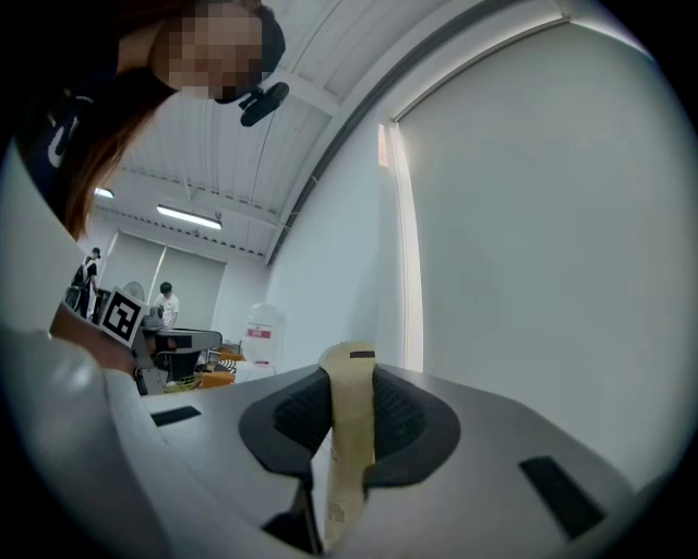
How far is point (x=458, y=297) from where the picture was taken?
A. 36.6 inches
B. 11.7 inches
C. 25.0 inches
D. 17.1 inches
D
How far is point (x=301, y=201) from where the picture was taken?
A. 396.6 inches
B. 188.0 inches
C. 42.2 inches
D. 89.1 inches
D
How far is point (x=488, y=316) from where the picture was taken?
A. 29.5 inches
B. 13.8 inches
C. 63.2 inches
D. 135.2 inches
B
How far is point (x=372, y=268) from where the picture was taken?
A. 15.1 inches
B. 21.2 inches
B
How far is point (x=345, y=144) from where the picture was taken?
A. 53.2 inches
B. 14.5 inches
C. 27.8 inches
A
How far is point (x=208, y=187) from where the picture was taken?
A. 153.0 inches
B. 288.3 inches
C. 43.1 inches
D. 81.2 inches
D
